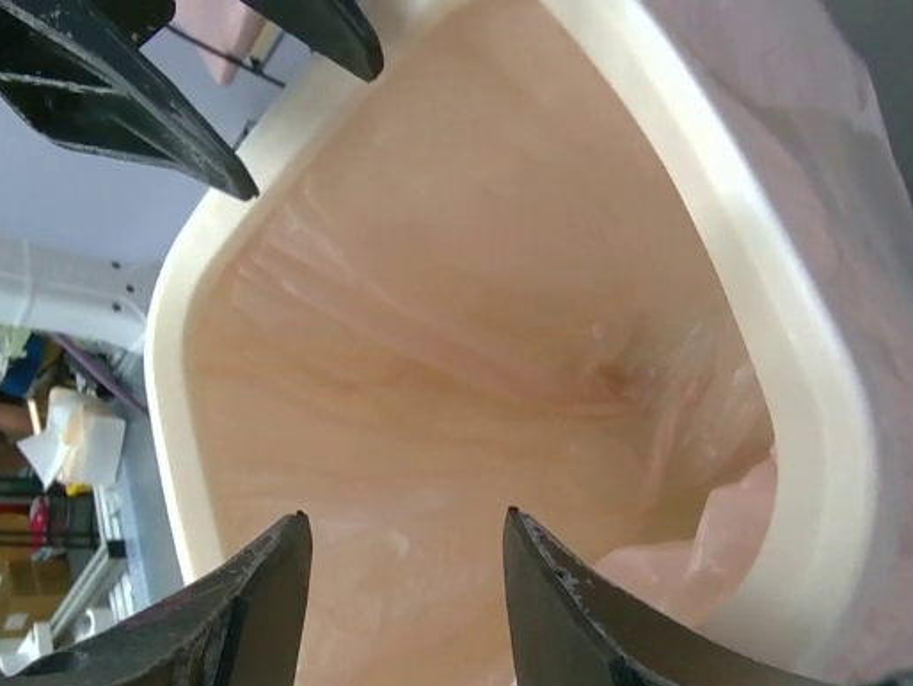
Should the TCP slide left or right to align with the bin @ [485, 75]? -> right
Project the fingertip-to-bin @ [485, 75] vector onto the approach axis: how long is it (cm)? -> 14.3
